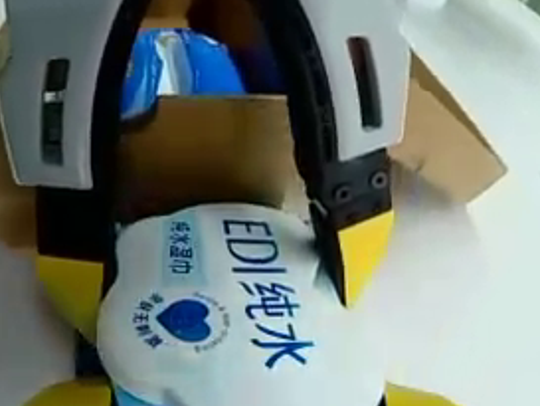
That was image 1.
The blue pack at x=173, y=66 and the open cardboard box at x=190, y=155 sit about 7.4 centimeters from each other.
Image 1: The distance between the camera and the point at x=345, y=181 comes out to 11.9 centimeters.
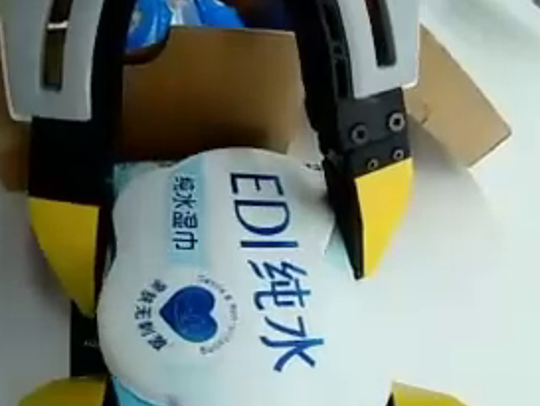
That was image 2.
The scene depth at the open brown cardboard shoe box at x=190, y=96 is 17.5 centimeters.
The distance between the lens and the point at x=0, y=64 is 13.8 centimeters.
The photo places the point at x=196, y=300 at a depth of 9.9 centimeters.
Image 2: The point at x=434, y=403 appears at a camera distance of 8.9 centimeters.
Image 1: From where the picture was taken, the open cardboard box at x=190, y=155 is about 17.7 centimeters away.
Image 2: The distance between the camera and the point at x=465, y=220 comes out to 24.1 centimeters.
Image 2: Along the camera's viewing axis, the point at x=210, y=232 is 11.6 centimeters out.
